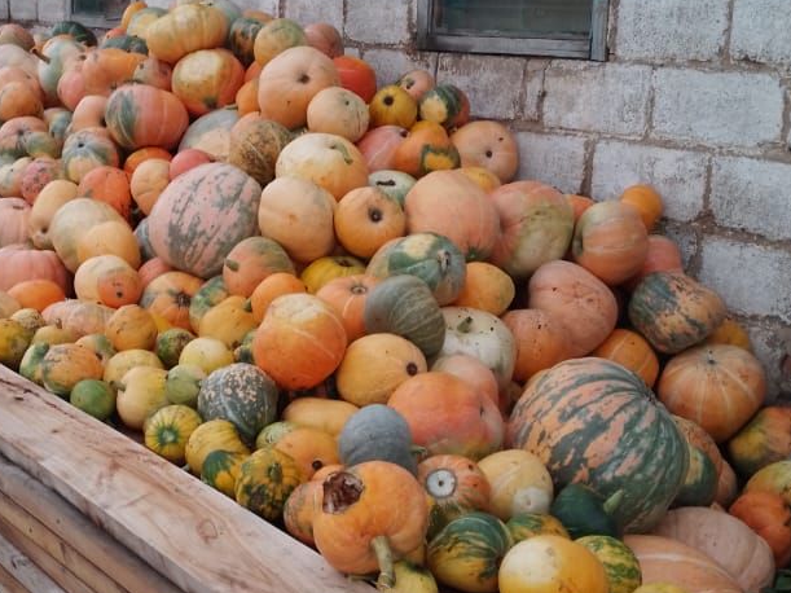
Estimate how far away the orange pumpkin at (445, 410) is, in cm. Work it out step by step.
Opposite edges: (389, 405), (495, 406)
True size ~ 30.0 cm
Size in the image = sqrt((495 - 389)**2 + (406 - 405)**2) = 106 px
Focal length ~ 1120 px
Depth = focal length * true size / size in the image = 1120 * 30.0 / 106 = 317.0 cm
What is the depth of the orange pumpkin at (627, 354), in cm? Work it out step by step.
Opposite edges: (600, 346), (658, 380)
True size ~ 24.3 cm
Size in the image = sqrt((658 - 600)**2 + (380 - 346)**2) = 67 px
Depth = focal length * true size / size in the image = 1120 * 24.3 / 67 = 406.2 cm
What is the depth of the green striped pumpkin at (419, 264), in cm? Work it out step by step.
Opposite edges: (373, 256), (462, 290)
True size ~ 31.4 cm
Size in the image = sqrt((462 - 373)**2 + (290 - 256)**2) = 95 px
Depth = focal length * true size / size in the image = 1120 * 31.4 / 95 = 370.2 cm
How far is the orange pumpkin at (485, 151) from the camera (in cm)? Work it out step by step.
Opposite edges: (454, 147), (518, 147)
True size ~ 27.7 cm
Size in the image = 518 - 454 = 64 px
Depth = focal length * true size / size in the image = 1120 * 27.7 / 64 = 484.8 cm
